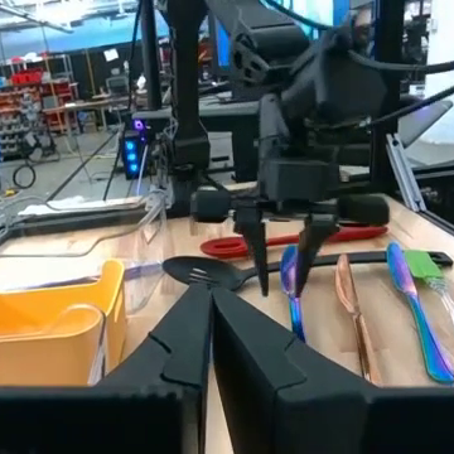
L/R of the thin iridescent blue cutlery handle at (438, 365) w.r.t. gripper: Right
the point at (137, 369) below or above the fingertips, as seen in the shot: Below
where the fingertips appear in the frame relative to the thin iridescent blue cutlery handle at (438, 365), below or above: Above
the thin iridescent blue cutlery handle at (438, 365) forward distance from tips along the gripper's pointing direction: 17.8 centimetres
